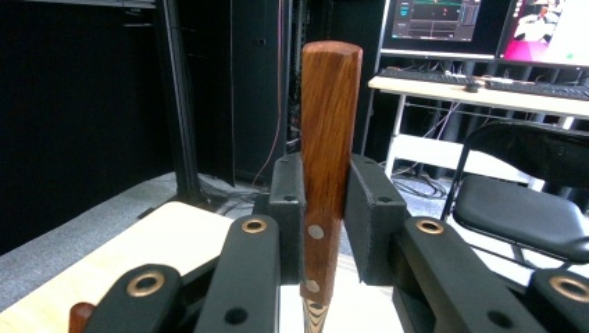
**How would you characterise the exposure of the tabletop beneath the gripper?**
Very bright, partly overexposed.

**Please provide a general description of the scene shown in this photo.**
A dark robotic gripper holds an upright brown wooden handle with metal rivets above a light-coloured tabletop. Behind it are a black chair and a desk with keyboards and two monitors. Dark panels and loose cables are visible in the background, above a grey floor.

**What's the depth to the spot at (246, 31) in metres?**
1.449 meters.

**Is the riveted handle at (329, 104) less than 0.05 meters from the camera?**
No.

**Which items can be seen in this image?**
The image shows a gripper, a wooden handle, a tabletop, a chair, a desk, keyboards, monitors, cables and dark panels.

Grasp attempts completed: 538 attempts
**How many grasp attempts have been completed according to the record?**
According to the record, 538 grasp attempts have been completed.

**is the spot at (345, 190) nearer to camera compared to the spot at (488, 203)**
Yes.

